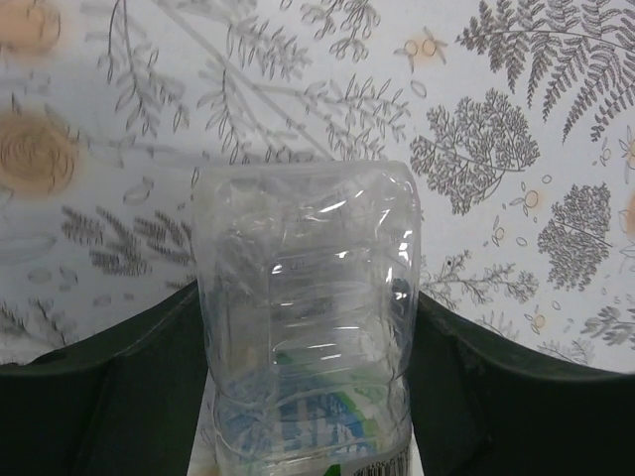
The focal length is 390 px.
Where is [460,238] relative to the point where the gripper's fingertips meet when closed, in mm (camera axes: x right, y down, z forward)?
(75, -20, 41)

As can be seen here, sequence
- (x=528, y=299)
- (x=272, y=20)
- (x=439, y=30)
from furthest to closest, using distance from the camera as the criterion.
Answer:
(x=528, y=299), (x=439, y=30), (x=272, y=20)

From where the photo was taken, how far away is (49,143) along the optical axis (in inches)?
4.99

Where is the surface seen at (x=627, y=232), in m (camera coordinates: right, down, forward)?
(0.191, -0.005, 0.231)

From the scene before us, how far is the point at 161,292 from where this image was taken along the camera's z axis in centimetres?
14.8

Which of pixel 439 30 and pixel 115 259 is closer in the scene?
pixel 115 259

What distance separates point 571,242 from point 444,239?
0.088 m

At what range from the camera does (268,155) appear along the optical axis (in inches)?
5.95

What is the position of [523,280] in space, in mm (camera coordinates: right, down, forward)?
(116, 21, 210)

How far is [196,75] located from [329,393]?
118 mm

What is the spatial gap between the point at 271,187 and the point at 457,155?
95 millimetres

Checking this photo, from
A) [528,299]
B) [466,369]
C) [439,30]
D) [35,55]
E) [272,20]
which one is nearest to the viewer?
[466,369]

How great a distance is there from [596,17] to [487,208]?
11.0 centimetres

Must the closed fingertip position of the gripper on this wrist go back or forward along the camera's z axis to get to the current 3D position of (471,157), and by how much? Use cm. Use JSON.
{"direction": "forward", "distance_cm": 3.4}

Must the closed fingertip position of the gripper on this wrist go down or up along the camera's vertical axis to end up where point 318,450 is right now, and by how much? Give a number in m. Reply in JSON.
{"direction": "down", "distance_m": 0.048}

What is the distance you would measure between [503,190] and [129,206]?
0.561 ft

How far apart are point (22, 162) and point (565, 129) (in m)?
0.240

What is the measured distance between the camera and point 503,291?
0.677 feet

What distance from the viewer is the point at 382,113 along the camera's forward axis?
16.4 centimetres

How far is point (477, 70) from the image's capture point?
0.175 m

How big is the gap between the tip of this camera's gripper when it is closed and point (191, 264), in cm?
4.5

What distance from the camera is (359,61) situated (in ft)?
0.512

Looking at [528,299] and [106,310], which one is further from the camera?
[528,299]

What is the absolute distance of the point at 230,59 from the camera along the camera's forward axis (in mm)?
140

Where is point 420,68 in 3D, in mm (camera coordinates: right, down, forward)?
(47, -74, 166)

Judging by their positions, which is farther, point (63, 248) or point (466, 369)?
point (63, 248)

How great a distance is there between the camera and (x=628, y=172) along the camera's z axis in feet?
0.727
